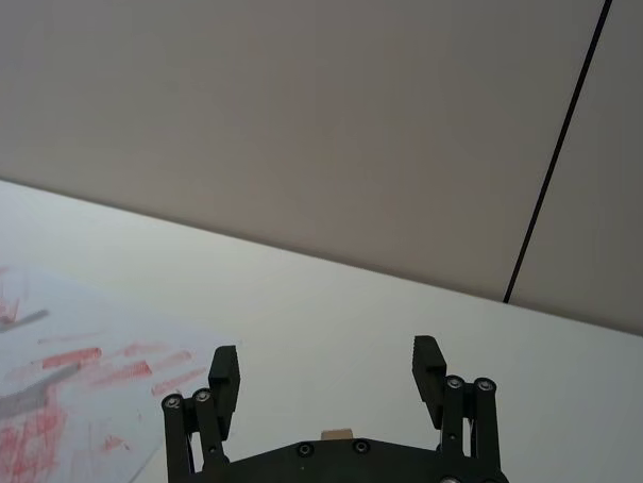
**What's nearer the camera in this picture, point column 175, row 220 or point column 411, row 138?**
point column 411, row 138

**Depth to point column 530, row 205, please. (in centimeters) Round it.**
36 centimetres, roughly.

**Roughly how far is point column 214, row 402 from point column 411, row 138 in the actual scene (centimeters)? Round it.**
29 centimetres or so.

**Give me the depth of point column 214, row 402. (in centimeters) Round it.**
Somewhere near 15 centimetres.

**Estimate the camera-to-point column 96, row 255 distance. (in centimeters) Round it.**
It's 46 centimetres away.

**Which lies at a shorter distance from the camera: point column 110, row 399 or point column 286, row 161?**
Point column 110, row 399, by the look of it.

